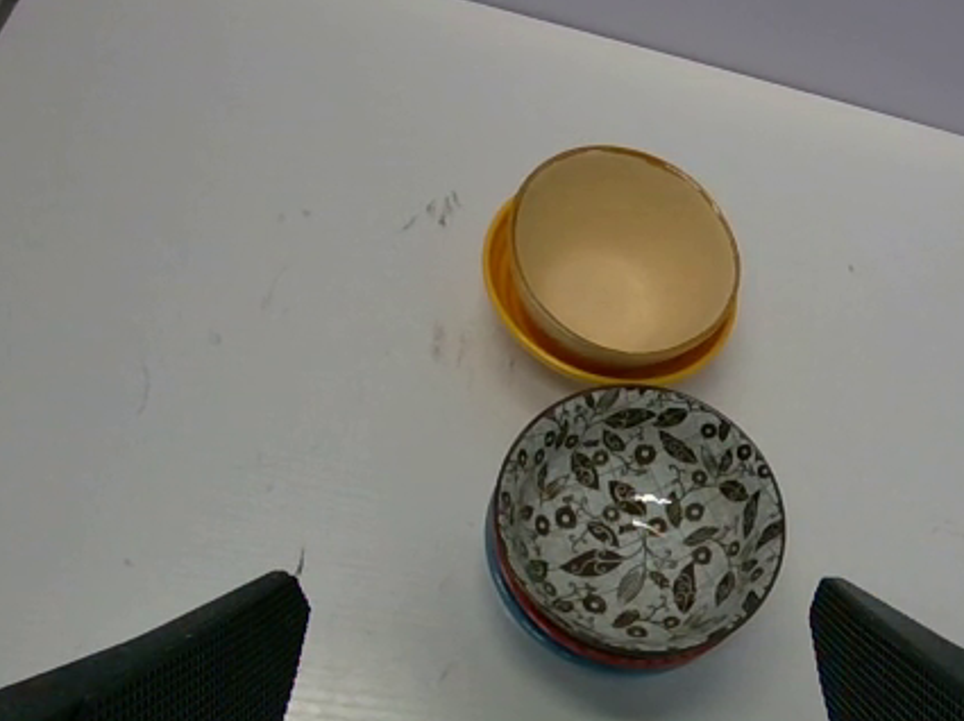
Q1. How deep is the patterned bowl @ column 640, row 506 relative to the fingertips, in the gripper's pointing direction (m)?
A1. 0.168

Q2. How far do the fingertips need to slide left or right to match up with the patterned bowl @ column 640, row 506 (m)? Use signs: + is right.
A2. +0.027

